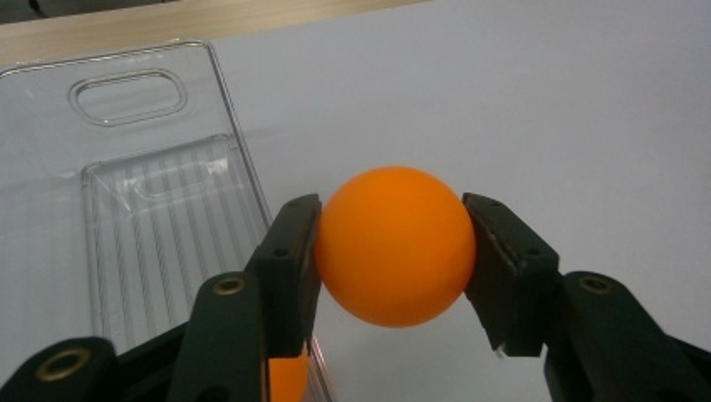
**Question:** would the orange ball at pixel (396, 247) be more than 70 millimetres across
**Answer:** No

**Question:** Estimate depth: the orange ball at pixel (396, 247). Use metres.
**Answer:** Approximately 0.071 metres.

